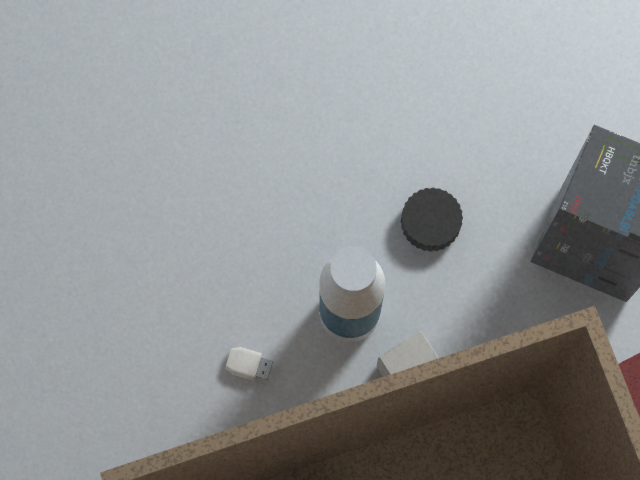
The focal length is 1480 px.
How far off is the cap @ (431, 219) from whoever took this picture?
1: 0.363 meters 2: 1.089 meters 3: 0.629 meters 4: 0.210 meters
Answer: 2
Is pixel (412, 386) or is pixel (414, 222) the farther one from the camera?
1: pixel (414, 222) 2: pixel (412, 386)
Answer: 1
From this vantage point, how far off is pixel (375, 146)?
1: 1.120 meters 2: 0.779 meters
Answer: 1
Depth to the bottle @ (351, 294), please.
1: 0.966 meters 2: 0.536 meters 3: 3.138 meters 4: 1.741 meters
Answer: 1
Give me the depth of the plug @ (248, 364).
1: 0.548 meters 2: 4.040 meters 3: 2.076 meters 4: 1.067 meters
Answer: 4
Which has the lower depth value, pixel (300, 93) or pixel (164, 463)?
1: pixel (300, 93) 2: pixel (164, 463)
Answer: 2
At what distance from the camera does pixel (234, 420) appear?
1: 1.505 meters 2: 1.065 meters 3: 2.126 meters 4: 3.003 meters
Answer: 2
